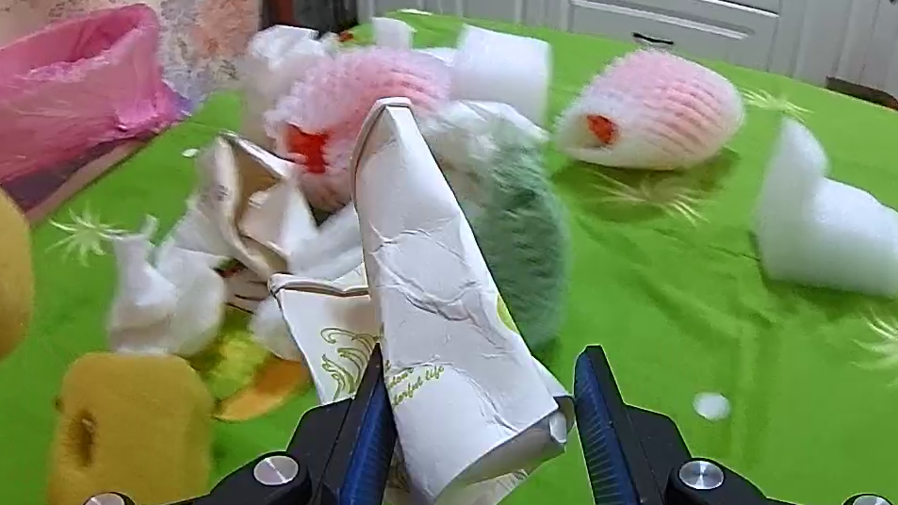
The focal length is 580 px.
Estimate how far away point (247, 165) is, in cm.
23.1
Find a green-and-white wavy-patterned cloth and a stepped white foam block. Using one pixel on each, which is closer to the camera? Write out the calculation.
Green-and-white wavy-patterned cloth: pixel (530, 248), depth ~ 20.1 cm
Stepped white foam block: pixel (830, 230), depth ~ 22.6 cm
Depths: 20.1 < 22.6
Answer: green-and-white wavy-patterned cloth
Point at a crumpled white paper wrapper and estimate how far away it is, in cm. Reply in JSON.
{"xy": [443, 314], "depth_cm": 11.0}
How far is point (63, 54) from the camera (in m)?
0.437
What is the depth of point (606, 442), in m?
0.090
